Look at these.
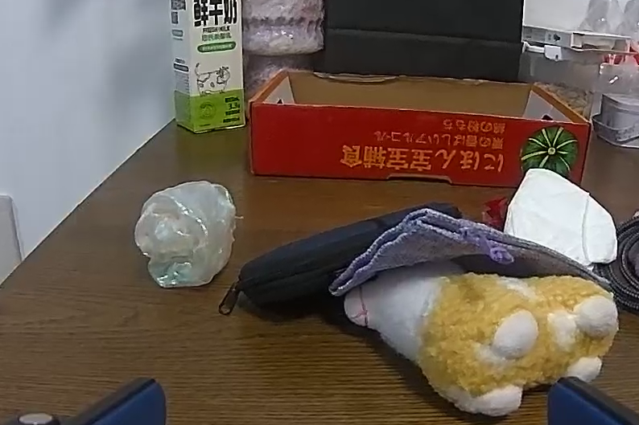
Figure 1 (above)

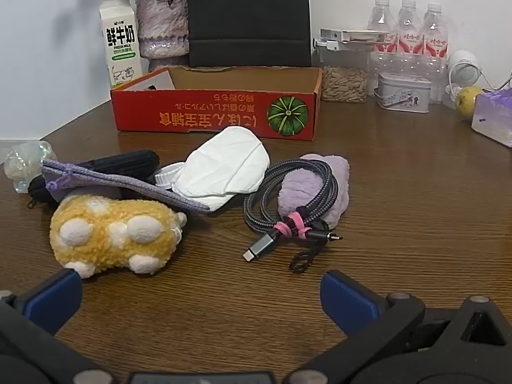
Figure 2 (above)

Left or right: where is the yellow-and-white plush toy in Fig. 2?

left

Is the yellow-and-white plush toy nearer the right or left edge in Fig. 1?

right

